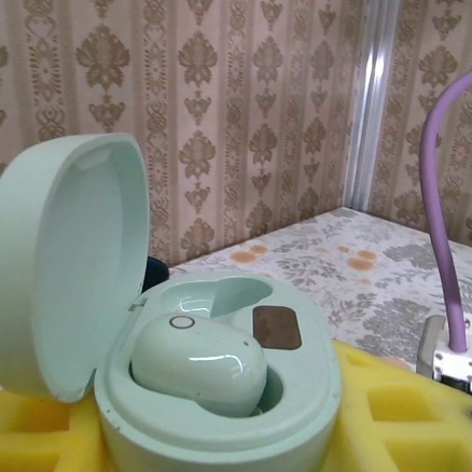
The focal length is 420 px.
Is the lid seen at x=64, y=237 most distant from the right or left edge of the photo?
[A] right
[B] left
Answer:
A
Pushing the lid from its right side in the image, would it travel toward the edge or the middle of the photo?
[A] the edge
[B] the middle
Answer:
A
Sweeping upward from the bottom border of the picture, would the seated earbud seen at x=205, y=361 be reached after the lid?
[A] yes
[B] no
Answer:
B
